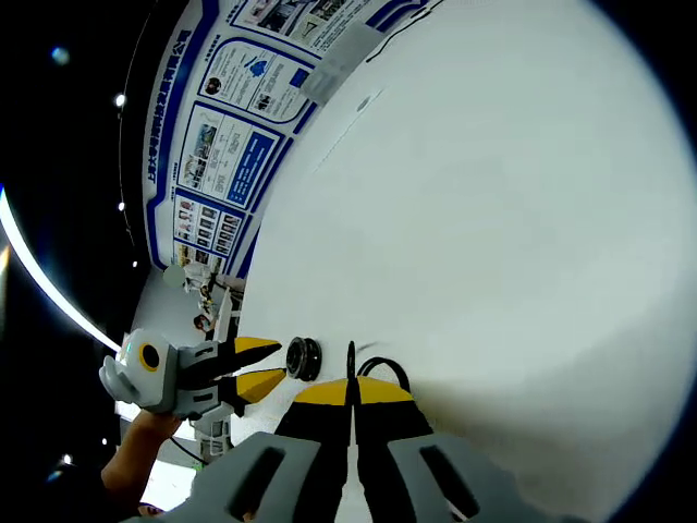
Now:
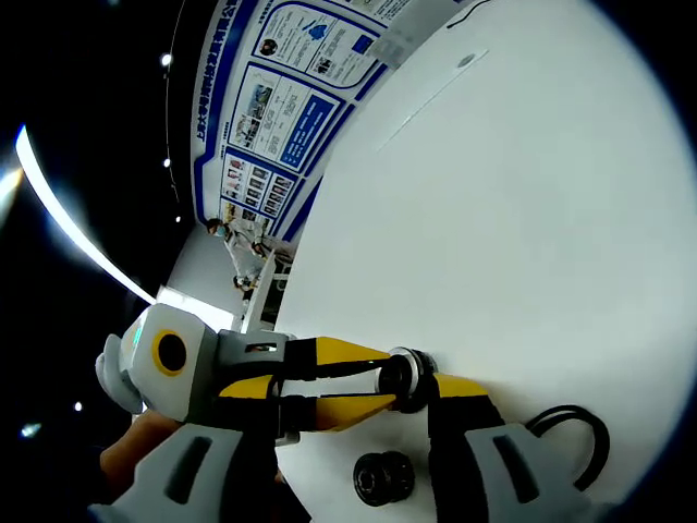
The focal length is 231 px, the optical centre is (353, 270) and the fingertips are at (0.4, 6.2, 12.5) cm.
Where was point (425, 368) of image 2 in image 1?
[311, 351]
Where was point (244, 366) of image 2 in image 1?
[195, 366]
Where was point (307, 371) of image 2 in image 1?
[234, 363]
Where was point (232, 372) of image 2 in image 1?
[188, 372]
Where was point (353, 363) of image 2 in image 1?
[256, 348]
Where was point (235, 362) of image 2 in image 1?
[190, 364]
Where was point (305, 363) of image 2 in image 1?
[230, 354]
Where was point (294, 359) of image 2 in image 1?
[223, 353]
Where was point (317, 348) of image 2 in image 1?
[235, 343]
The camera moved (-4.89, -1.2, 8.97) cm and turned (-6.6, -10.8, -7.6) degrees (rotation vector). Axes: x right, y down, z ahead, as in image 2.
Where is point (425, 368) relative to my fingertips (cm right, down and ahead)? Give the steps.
Same point in image 1: (311, 351)
Lens distortion: too large to triangulate
Depth ≈ 12.2 cm
Right of the camera ≈ 4.3 cm
Down from the camera ≈ 5.8 cm
From the fingertips = (right, down, depth) - fingertips = (4.3, 5.8, 12.2) - (0.4, 6.2, 12.5) = (3.9, -0.4, -0.3) cm
Between the fingers? maybe
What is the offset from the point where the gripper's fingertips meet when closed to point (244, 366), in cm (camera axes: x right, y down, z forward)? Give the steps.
Same point in image 1: (195, 366)
Lens distortion: too large to triangulate
Depth ≈ 13.7 cm
Right of the camera ≈ -7.5 cm
Down from the camera ≈ 6.7 cm
From the fingertips = (right, down, depth) - fingertips = (-7.5, 6.7, 13.7) - (0.4, 6.2, 12.5) = (-7.9, 0.5, 1.2) cm
Between the fingers? no
